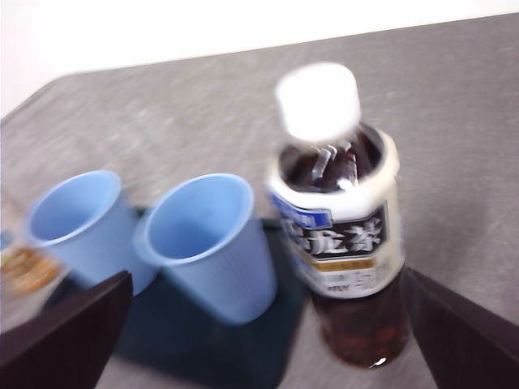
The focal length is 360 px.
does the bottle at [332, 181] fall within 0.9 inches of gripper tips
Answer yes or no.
no
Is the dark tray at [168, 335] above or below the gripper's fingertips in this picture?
below
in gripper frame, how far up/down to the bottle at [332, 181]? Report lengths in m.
up 0.023 metres
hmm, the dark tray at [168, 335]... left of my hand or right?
left
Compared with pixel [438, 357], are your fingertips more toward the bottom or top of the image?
top
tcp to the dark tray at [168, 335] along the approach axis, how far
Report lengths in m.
0.143 metres
